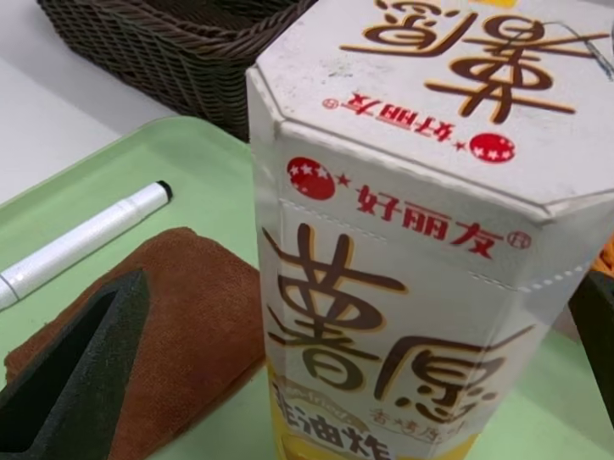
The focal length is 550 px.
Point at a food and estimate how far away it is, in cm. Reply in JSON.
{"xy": [458, 117], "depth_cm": 7.6}
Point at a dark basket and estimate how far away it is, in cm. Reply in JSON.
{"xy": [179, 47], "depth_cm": 32.7}
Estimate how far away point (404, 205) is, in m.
0.076
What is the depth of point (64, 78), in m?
0.465
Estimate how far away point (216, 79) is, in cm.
34.8
